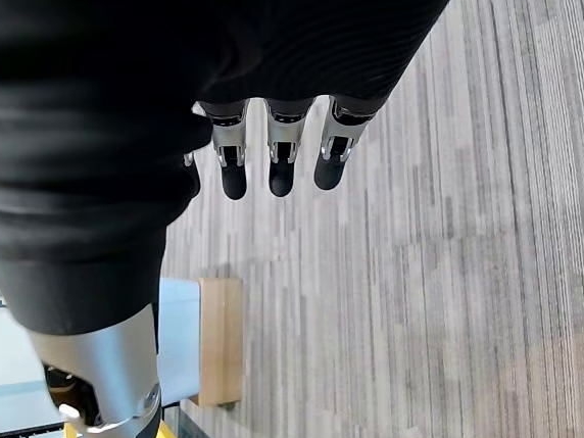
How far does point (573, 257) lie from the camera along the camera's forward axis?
45.5 centimetres

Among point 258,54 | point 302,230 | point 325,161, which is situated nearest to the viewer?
point 258,54

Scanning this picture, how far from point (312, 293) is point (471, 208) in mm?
403

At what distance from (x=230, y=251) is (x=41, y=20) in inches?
42.61

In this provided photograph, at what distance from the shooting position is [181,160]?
6.2cm

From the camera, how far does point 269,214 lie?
950 millimetres

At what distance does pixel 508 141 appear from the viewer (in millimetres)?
522

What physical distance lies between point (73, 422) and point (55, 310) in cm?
3.5

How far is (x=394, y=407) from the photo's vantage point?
0.628 metres

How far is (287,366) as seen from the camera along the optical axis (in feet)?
2.838

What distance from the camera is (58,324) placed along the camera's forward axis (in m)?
0.058

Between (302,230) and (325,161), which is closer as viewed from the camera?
(325,161)

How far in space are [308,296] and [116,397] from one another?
768mm

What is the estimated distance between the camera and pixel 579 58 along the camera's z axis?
1.543 feet

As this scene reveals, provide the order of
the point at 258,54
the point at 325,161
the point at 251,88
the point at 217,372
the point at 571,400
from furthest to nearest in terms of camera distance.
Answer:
the point at 217,372 → the point at 571,400 → the point at 325,161 → the point at 251,88 → the point at 258,54

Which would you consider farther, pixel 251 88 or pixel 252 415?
pixel 252 415

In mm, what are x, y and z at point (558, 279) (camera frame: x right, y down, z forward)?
(360, 83, 465)

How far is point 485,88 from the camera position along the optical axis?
1.812 ft

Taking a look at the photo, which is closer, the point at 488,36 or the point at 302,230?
the point at 488,36

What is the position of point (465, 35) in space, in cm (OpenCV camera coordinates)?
(28.7, -30.6, 58.3)

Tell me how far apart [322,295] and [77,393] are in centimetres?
74.5

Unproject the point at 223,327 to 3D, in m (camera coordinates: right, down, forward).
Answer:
(-0.221, 0.347, 0.999)

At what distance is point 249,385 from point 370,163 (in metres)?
0.755
